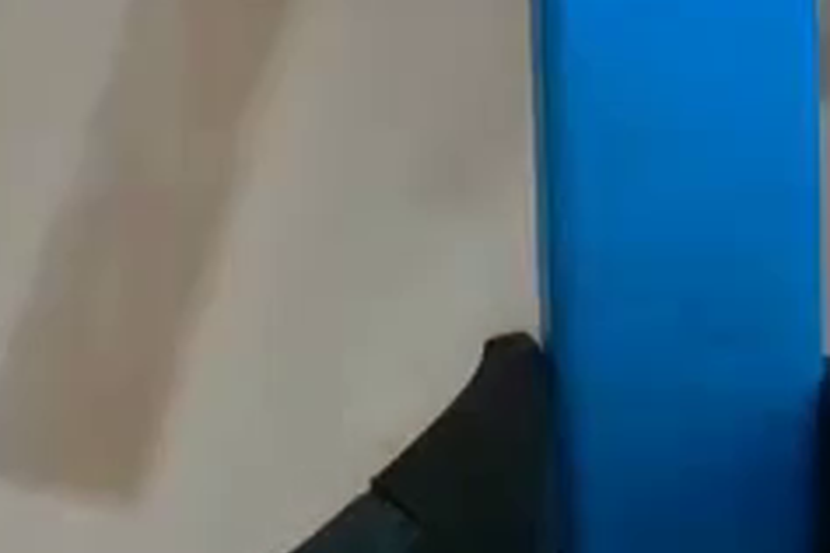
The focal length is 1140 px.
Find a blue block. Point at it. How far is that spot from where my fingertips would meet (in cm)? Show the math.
Where the fingertips would meet: at (691, 403), depth ~ 10.9 cm
Blue block: at (681, 218), depth ~ 9.9 cm
Forward = object depth - fingertip depth = 9.9 - 10.9 = -1.0 cm
Right of the fingertips ~ -0.2 cm
Down from the fingertips ~ -1.8 cm
Distance = sqrt(forward**2 + right**2 + down**2) = sqrt((-1.0)**2 + (-0.2)**2 + (-1.8)**2) = 2.1 cm
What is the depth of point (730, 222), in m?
0.10
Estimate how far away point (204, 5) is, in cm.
29.5
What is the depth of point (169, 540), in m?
0.24
